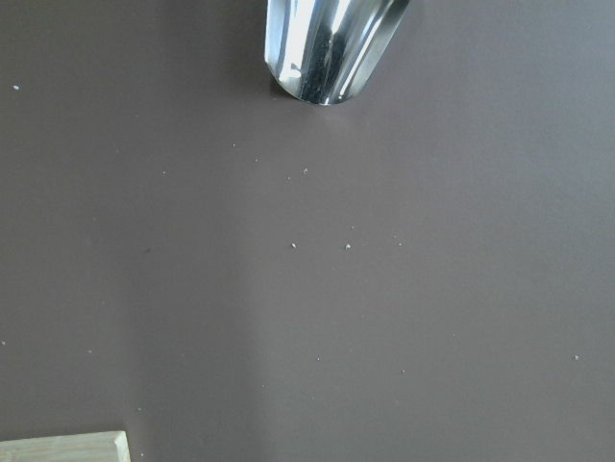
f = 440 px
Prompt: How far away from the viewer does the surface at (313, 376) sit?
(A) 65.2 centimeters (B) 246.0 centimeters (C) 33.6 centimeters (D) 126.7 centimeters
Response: (C) 33.6 centimeters

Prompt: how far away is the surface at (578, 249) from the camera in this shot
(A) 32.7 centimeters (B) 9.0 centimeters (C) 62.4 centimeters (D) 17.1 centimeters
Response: (A) 32.7 centimeters

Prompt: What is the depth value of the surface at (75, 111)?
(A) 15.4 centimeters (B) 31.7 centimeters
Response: (B) 31.7 centimeters

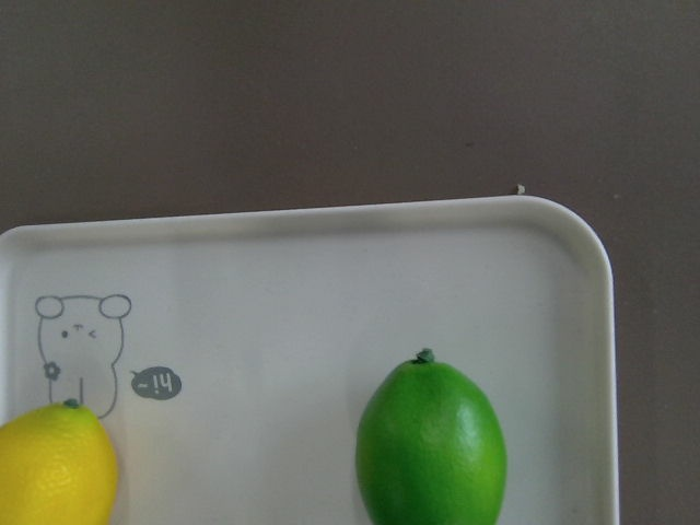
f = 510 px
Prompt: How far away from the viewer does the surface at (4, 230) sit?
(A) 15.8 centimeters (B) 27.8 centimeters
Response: (B) 27.8 centimeters

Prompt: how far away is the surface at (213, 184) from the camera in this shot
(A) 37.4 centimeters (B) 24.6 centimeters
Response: (B) 24.6 centimeters

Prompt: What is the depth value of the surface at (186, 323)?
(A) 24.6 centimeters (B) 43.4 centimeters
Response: (A) 24.6 centimeters

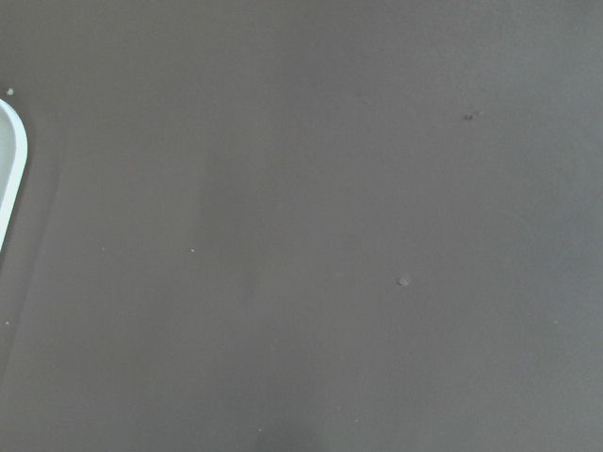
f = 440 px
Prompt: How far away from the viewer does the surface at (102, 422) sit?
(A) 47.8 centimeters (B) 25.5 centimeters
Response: (B) 25.5 centimeters

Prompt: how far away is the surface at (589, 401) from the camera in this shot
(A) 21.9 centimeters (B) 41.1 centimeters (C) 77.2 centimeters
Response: (A) 21.9 centimeters

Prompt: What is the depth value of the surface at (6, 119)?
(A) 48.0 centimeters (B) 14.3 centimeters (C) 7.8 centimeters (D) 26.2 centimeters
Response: (D) 26.2 centimeters

